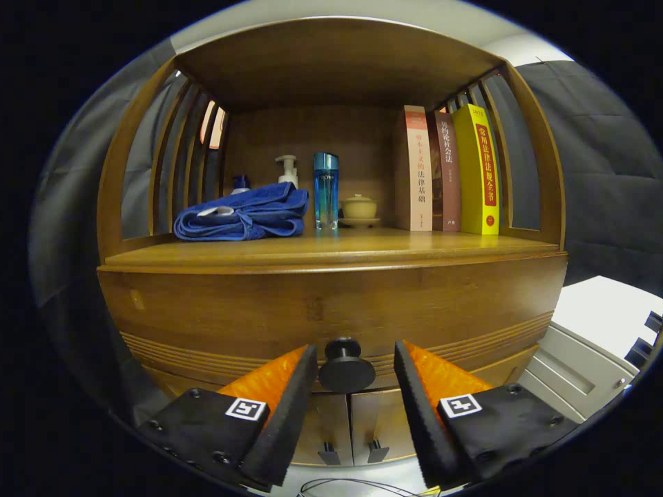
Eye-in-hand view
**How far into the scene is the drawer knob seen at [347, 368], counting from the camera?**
12.1 centimeters

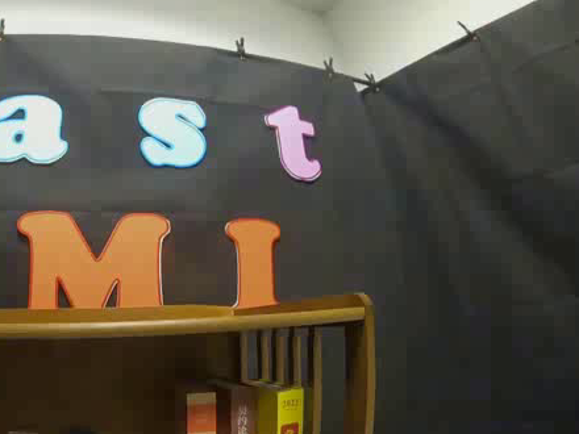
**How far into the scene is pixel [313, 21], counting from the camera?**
267.8 centimeters

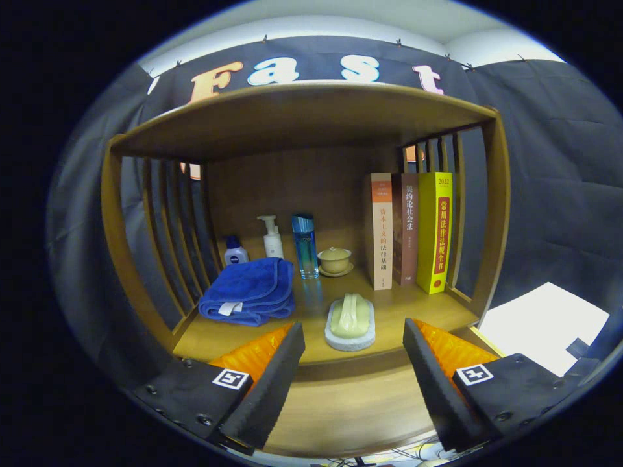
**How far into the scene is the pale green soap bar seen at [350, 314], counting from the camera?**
27.7 centimeters

